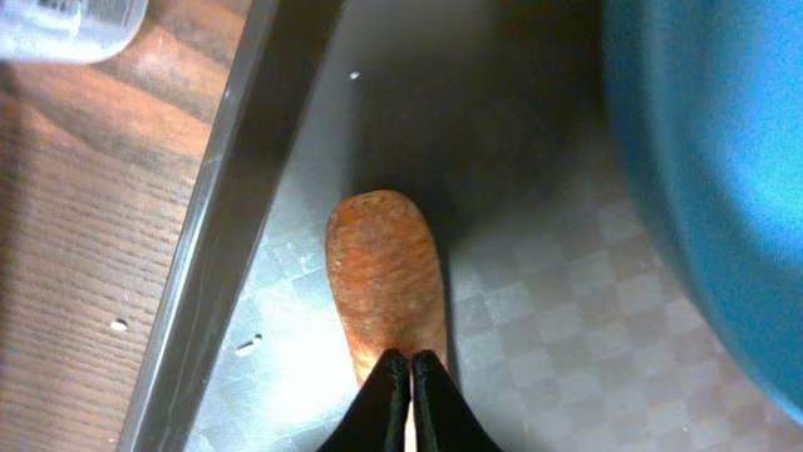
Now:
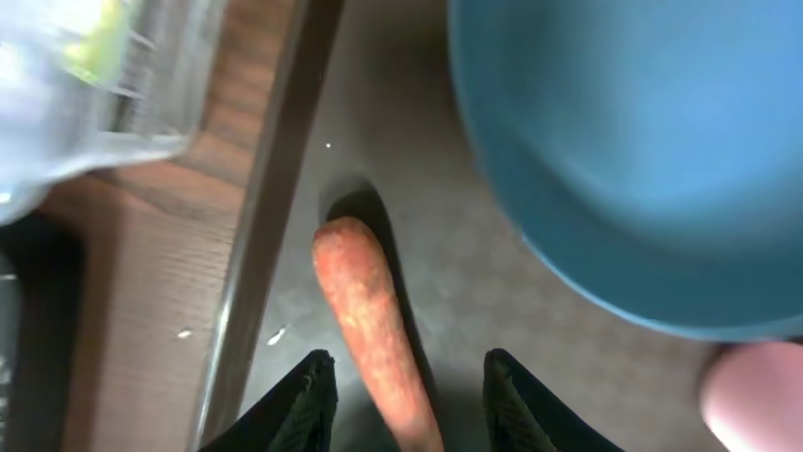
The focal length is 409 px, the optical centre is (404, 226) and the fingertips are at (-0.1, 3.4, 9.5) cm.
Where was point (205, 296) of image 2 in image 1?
[149, 278]
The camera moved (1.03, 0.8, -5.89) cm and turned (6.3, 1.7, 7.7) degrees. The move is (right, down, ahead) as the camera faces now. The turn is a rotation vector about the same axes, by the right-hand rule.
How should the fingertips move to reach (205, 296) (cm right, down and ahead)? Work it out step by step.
In image 1: (149, 278)
Lens distortion: small
Corrected for the turn = (149, 278) rotated by (-6.3, -1.7, -7.7) degrees = (138, 362)
Disparity in x = 138 - 205 = -67 px
Pixels from centre = 138 - 404 = -266 px
Depth = (focal length · move right - pixels from centre · move ahead) / disparity = (409 · 1.03 - (-266) · (-5.89)) / (-67) = (421.27 - 1566.74) / (-67) = -1145.47 / (-67) = 17.1 cm
Right of the camera = (x - centre x) · depth / focal length = (205 - 404) · 17.1 / 409 = -8.3 cm
Down from the camera = (y - centre y) · depth / focal length = (296 - 226) · 17.1 / 409 = 2.9 cm
From the fingertips = (right, down, depth) - fingertips = (-8.3, 2.9, 17.1) - (-0.1, 3.4, 9.5) = (-8.2, -0.5, 7.6) cm
If I closed now, would that point be between the fingertips? no
